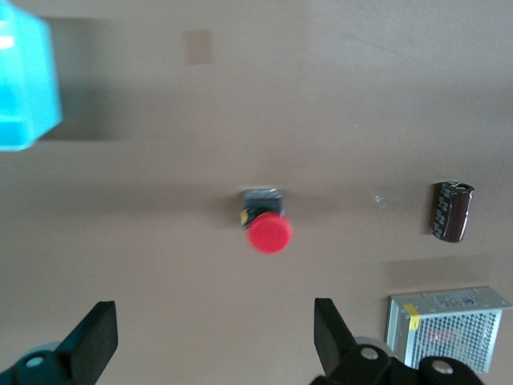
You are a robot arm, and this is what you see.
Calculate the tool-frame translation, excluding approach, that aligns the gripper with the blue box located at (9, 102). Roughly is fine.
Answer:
Left 21 centimeters, up 12 centimeters.
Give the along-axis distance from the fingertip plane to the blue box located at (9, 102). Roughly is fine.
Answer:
Approximately 16 centimeters.
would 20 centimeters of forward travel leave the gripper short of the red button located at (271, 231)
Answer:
Nope.
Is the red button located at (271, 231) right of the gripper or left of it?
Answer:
Right.
